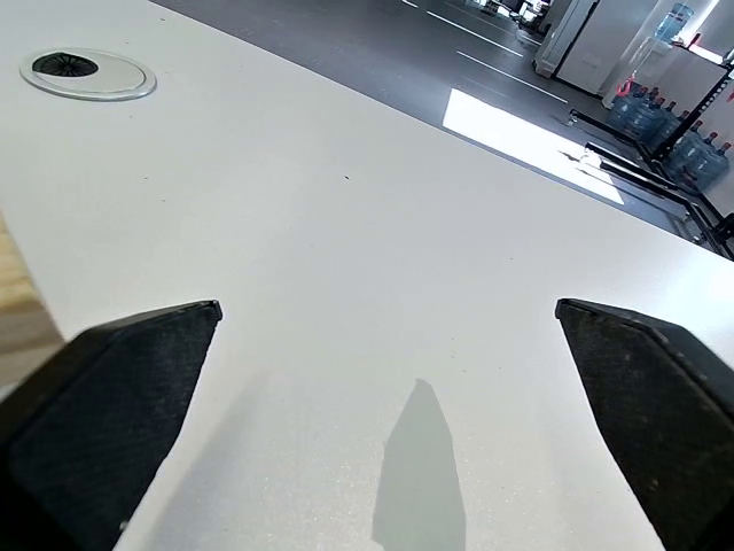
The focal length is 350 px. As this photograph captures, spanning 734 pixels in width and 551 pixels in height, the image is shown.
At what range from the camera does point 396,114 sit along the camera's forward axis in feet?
0.958

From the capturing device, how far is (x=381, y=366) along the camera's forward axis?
0.446 ft

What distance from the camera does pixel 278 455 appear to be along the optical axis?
10.5cm

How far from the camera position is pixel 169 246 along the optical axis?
0.464 feet

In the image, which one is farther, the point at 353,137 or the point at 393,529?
the point at 353,137

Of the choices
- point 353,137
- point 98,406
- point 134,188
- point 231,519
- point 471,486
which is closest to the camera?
point 98,406

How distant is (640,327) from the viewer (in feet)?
0.222

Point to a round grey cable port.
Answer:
(86, 75)

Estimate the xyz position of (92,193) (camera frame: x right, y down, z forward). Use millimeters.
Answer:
(-121, -42, 146)

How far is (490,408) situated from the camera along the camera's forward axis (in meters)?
0.139

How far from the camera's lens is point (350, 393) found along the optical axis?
12.5 cm

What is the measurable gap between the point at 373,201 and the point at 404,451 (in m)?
0.139

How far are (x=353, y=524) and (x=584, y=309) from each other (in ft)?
0.281

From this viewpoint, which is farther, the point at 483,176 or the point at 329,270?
the point at 483,176

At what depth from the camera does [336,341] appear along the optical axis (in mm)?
137

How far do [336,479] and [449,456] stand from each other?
4.0 centimetres

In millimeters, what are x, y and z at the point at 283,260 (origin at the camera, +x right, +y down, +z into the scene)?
(-43, -15, 156)

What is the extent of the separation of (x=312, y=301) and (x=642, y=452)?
115 millimetres
